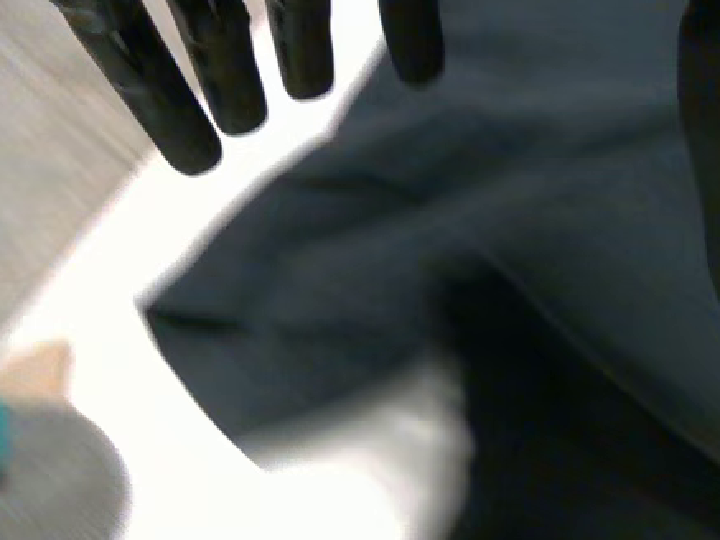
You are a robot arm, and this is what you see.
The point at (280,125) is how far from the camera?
0.559 meters.
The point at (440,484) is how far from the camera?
0.243 meters.
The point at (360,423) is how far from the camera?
0.285 meters.
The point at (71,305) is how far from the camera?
0.572 meters.
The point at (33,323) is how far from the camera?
0.610 meters.
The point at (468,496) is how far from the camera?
0.232 meters.
